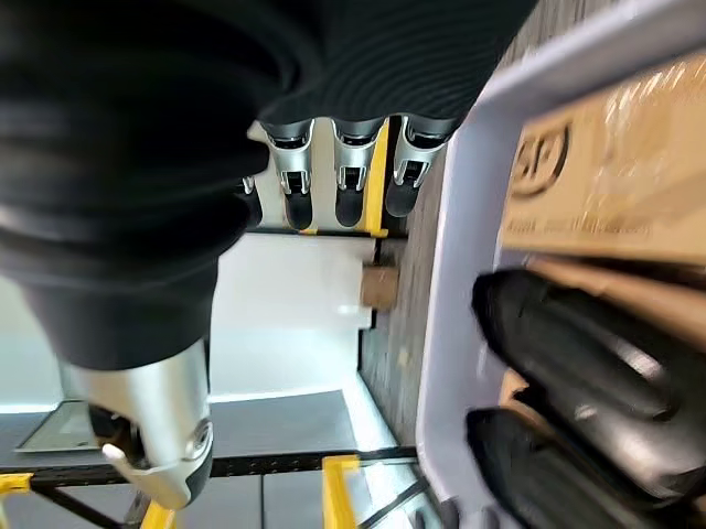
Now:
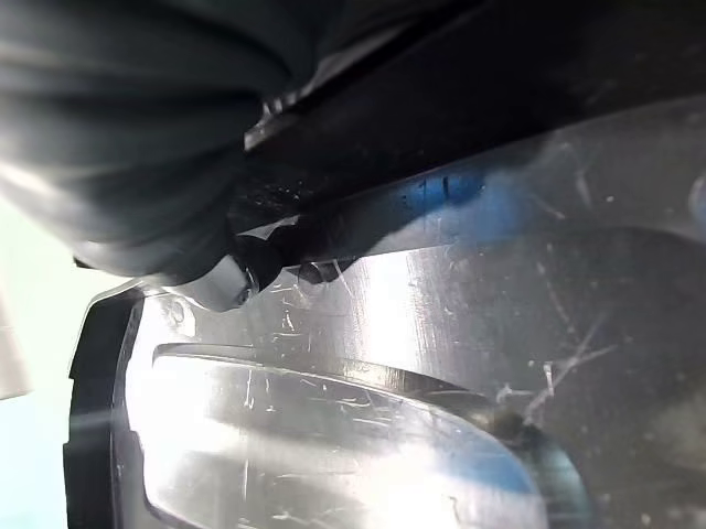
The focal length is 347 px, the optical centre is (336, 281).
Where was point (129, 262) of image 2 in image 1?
moved
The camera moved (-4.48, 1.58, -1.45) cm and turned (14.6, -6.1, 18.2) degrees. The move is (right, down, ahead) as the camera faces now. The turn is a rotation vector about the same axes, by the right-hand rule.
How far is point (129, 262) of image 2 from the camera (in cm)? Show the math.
Same point in image 1: it moved, so can't triangulate
Estimated depth ≈ 7.3 cm
